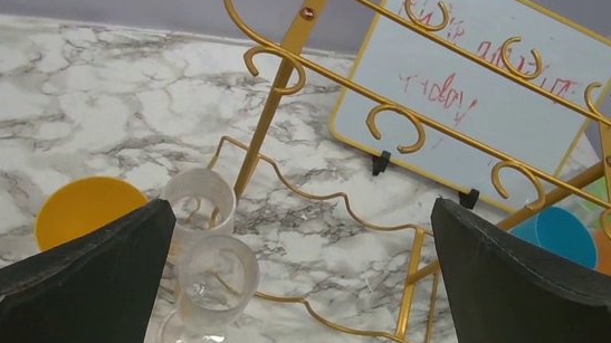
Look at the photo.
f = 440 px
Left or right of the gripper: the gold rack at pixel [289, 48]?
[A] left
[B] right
A

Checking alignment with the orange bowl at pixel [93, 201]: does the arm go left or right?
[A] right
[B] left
B

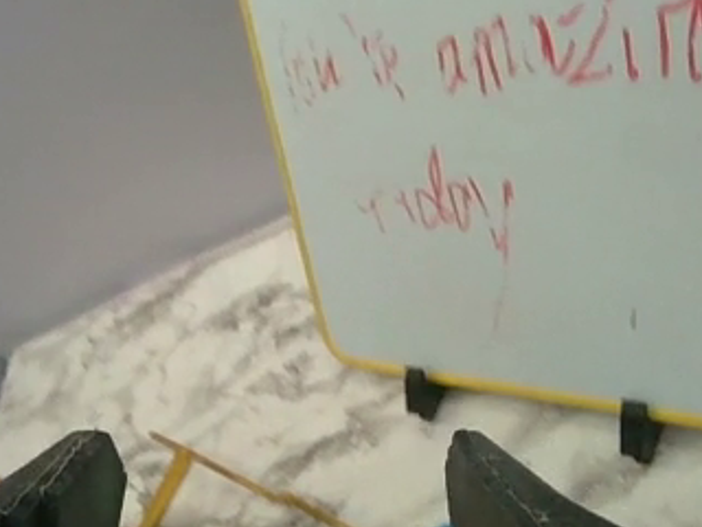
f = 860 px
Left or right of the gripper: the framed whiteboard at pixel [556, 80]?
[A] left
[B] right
B

